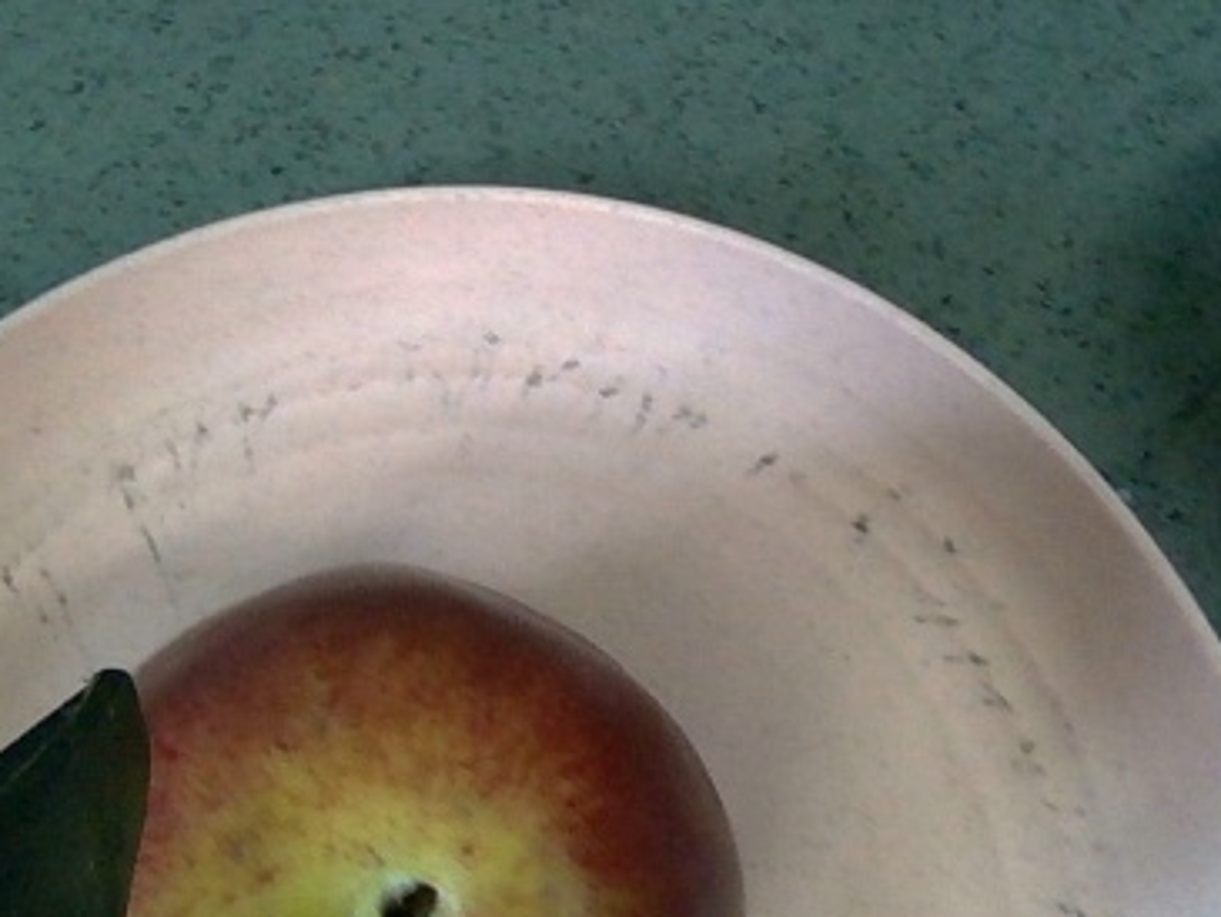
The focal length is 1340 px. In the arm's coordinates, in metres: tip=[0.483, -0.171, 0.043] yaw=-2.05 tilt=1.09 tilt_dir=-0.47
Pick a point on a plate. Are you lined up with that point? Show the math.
Plate: at (951, 694)
Where the gripper would land if lowered vertically: (647, 834)
Gap right in the picture ≈ 0.051 m
Gap up in the picture ≈ 0.040 m
Picture right, in the arm's axes = (cos(yaw), sin(yaw)) = (cos(-2.05), sin(-2.05)) = (-0.461, -0.887)
Picture up, in the arm's axes = (-sin(yaw), cos(yaw)) = (0.887, -0.461)
Move = gap right · picture right + gap up · picture up = 0.051 · (-0.461, -0.887) + 0.040 · (0.887, -0.461) = (0.012, -0.064) m
New position = tip + move = (0.483, -0.171) + (0.012, -0.064) = (0.495, -0.235) m
Distance to move = √(0.012² + (-0.064)²) = 0.065 m
Lined up (within 0.02 m)? 0.065 ≥ 0.02, so no
